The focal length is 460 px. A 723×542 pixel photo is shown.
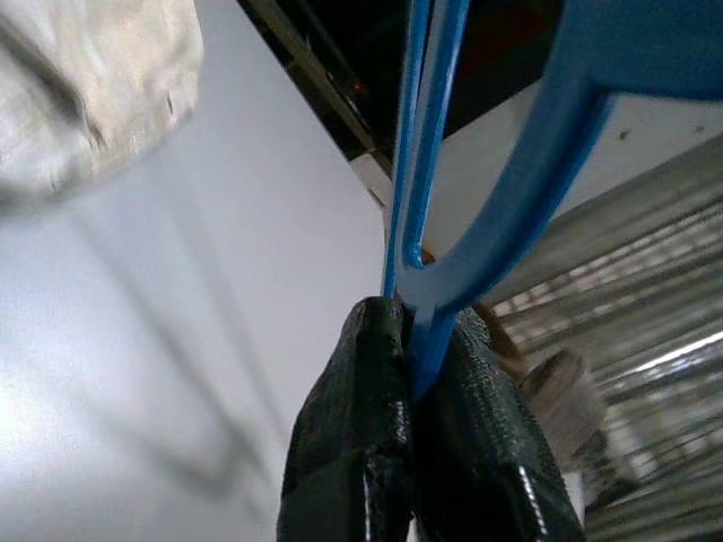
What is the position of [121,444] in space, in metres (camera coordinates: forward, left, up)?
(0.145, 0.076, -0.057)

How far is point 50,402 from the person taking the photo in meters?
0.135

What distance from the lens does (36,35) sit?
0.182 meters

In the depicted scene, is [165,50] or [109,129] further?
[165,50]

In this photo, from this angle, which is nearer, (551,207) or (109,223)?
(551,207)

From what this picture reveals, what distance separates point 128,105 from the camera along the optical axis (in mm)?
223

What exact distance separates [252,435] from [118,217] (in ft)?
0.363

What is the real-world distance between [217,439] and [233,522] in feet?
0.099

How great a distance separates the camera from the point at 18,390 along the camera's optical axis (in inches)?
5.10

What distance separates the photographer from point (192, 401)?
179 millimetres

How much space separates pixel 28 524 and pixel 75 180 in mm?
119

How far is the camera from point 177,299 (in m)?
0.203

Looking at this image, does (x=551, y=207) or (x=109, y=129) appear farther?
(x=109, y=129)

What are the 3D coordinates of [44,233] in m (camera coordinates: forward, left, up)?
(0.160, 0.110, 0.012)

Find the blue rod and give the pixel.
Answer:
(420, 226)

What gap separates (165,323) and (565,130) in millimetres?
170

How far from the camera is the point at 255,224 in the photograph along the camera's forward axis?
30.8cm

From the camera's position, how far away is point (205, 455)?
0.170 m
